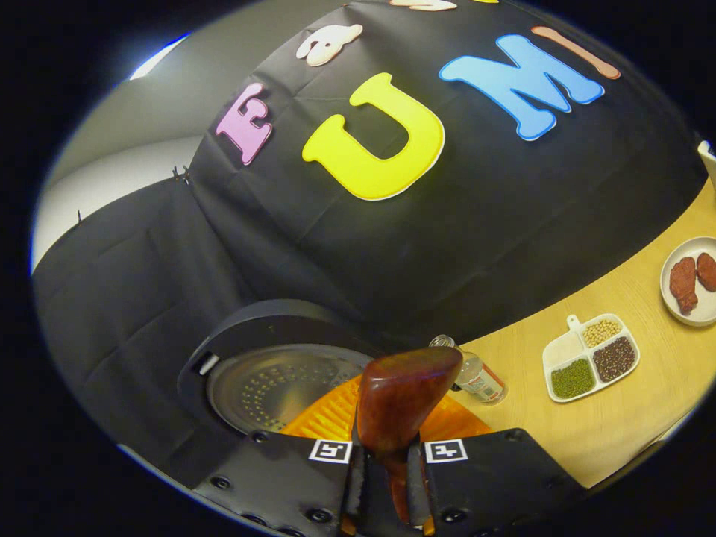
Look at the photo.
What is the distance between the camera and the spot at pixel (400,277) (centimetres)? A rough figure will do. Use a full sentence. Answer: The range from the camera to the spot at pixel (400,277) is 59 cm.
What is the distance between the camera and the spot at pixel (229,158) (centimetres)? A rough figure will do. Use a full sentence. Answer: The range from the camera to the spot at pixel (229,158) is 71 cm.
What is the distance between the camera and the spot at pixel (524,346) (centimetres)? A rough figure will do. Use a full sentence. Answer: The range from the camera to the spot at pixel (524,346) is 40 cm.
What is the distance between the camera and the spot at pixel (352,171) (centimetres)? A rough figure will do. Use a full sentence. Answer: The range from the camera to the spot at pixel (352,171) is 53 cm.
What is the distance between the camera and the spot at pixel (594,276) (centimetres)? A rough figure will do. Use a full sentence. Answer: The range from the camera to the spot at pixel (594,276) is 35 cm.
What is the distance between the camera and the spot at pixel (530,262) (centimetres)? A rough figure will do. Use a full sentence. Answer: The range from the camera to the spot at pixel (530,262) is 43 cm.
